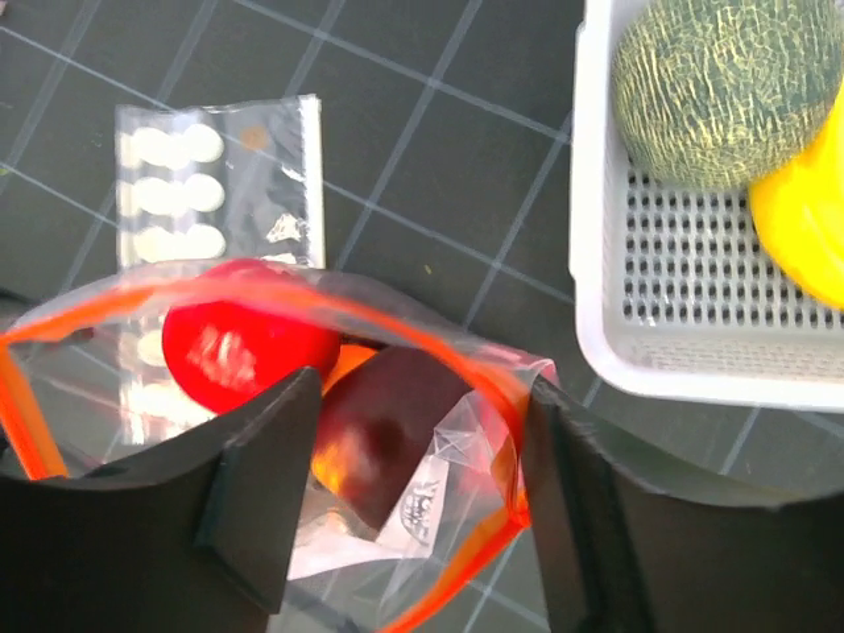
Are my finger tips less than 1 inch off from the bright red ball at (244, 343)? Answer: No
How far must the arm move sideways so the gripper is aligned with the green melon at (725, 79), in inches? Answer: Right 5.8 inches
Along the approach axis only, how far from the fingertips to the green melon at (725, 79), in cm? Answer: Approximately 16.6 centimeters
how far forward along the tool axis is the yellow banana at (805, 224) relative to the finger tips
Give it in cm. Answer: Approximately 15.1 centimeters
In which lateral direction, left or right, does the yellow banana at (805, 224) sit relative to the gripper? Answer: Right
